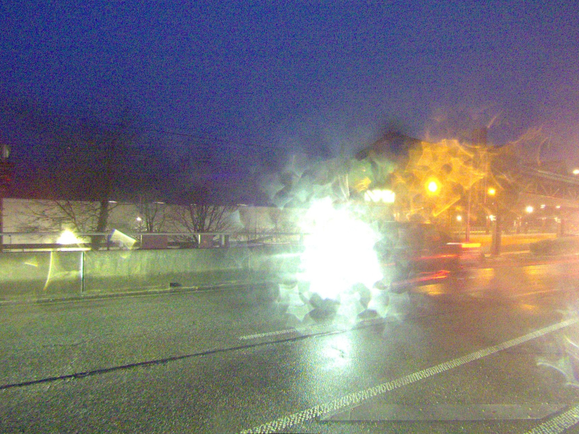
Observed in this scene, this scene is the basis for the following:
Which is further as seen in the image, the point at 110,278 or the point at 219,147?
the point at 219,147

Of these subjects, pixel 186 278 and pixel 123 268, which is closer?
pixel 123 268

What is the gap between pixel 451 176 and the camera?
14.8 meters

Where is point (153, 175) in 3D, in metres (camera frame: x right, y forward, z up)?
(-12.90, 33.57, 3.80)

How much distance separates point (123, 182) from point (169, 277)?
2237 cm

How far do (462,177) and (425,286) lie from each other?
8.04 metres

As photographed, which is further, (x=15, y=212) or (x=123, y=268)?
(x=15, y=212)

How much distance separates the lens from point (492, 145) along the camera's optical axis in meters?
24.1

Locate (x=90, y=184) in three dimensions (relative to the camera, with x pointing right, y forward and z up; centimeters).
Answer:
(-1422, 2521, 219)

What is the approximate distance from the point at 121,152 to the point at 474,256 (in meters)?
30.2

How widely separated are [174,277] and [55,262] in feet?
7.26

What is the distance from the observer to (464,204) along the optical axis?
1419 centimetres

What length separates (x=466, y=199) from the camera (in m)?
14.0

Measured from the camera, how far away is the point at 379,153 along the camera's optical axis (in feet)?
89.9

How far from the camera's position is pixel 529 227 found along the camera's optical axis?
6073 centimetres

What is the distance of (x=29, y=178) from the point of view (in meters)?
23.2

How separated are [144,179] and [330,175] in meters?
14.6

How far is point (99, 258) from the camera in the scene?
6981mm

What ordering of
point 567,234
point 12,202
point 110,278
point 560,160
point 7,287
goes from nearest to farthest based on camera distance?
point 7,287
point 110,278
point 567,234
point 560,160
point 12,202

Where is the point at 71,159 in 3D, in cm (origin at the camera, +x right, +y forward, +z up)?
(-1501, 2425, 378)

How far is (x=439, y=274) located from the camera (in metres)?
7.44

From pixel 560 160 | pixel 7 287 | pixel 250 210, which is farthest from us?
pixel 250 210

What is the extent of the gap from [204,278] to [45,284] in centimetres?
299
